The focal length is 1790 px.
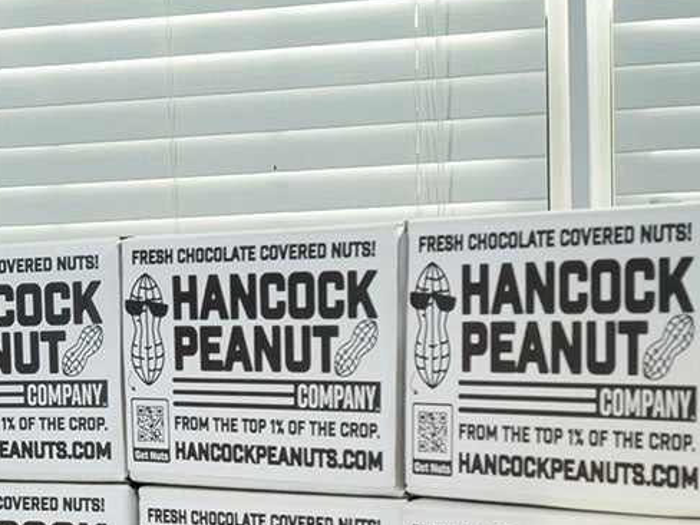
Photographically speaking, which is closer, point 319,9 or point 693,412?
point 693,412

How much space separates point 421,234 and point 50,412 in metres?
0.20

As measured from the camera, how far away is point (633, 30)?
2.28 m

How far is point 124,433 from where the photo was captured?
85 cm

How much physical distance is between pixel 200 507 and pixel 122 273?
4.6 inches

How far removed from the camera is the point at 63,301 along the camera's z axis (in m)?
0.86

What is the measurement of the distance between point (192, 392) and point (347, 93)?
59.6 inches

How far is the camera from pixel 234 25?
2.34 metres

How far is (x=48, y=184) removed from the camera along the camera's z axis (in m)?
2.38

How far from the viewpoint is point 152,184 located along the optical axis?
236cm

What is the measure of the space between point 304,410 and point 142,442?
87 mm

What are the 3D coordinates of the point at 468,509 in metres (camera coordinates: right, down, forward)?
(0.05, 0.10, 0.77)

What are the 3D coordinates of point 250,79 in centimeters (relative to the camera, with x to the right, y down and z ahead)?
(-13, -24, 234)

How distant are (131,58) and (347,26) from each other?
0.29 m

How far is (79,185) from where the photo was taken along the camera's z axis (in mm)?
2370

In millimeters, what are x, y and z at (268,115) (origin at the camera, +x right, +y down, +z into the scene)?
(-108, -191, 2340)

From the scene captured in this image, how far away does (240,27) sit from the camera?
7.68ft

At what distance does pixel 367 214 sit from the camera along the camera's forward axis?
2325 millimetres

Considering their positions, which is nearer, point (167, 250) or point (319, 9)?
point (167, 250)

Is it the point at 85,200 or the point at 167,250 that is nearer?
the point at 167,250

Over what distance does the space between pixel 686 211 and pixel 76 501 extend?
0.31m
